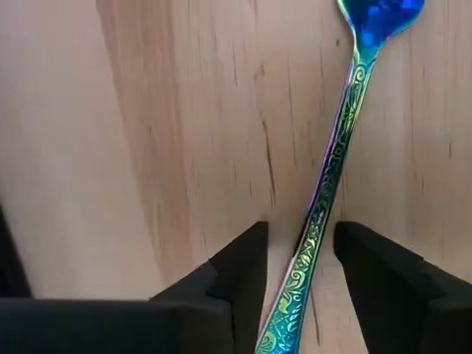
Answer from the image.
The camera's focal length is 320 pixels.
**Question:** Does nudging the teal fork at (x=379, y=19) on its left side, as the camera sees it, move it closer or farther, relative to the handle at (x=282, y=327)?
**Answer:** farther

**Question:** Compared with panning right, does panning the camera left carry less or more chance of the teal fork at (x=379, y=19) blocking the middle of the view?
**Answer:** less

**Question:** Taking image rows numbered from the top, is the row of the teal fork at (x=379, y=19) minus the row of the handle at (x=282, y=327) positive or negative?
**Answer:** negative

